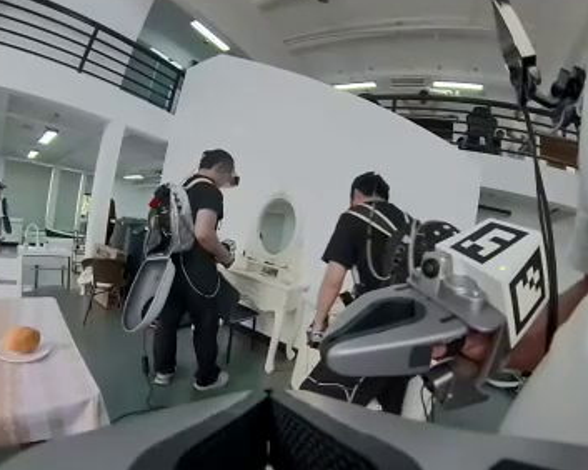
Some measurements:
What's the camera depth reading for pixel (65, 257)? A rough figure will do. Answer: It's about 260 centimeters away.
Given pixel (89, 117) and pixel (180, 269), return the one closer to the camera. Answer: I'd say pixel (180, 269).
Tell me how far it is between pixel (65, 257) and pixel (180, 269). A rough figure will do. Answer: Straight line: 267 centimeters.
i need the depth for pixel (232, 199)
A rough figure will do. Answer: Its depth is about 289 centimeters.
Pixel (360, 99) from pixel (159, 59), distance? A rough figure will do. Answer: About 312 centimeters apart.
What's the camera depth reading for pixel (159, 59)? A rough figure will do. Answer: I'd say 321 centimeters.
